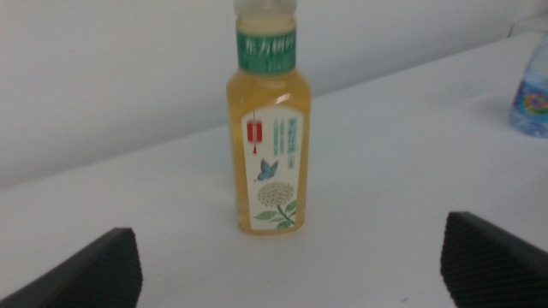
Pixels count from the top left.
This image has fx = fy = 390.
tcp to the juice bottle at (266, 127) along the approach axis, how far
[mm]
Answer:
161 millimetres from the fingertips.
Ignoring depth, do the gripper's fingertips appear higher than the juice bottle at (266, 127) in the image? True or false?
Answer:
False.
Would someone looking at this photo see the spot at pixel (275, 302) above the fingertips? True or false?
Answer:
False.
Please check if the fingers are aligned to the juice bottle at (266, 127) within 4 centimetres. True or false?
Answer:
True
